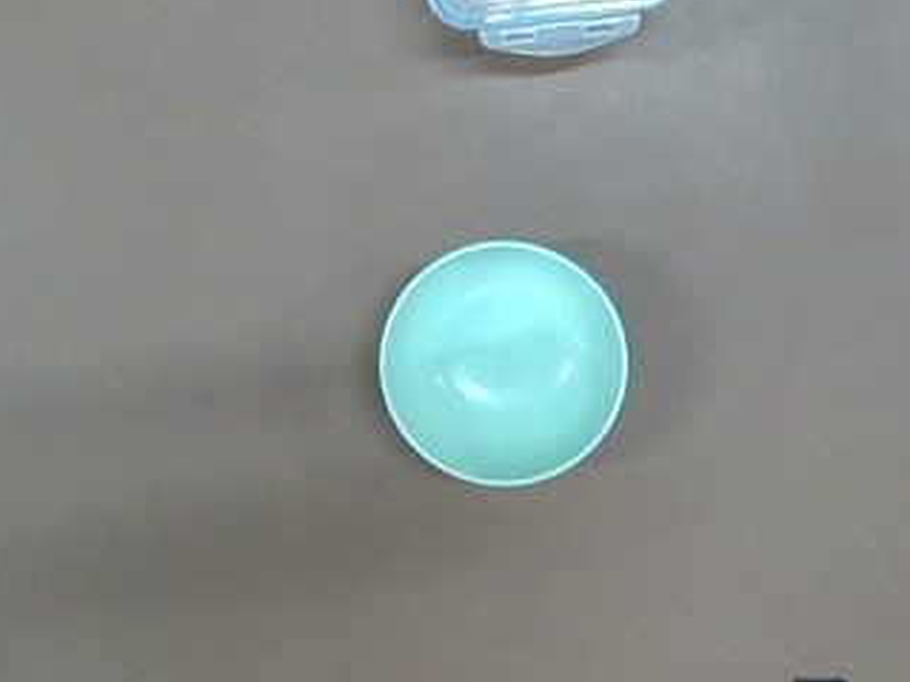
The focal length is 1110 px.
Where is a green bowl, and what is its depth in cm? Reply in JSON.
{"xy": [506, 346], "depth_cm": 64.1}
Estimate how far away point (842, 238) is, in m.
0.637
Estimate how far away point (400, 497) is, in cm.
65.5
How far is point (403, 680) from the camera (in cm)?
66.7
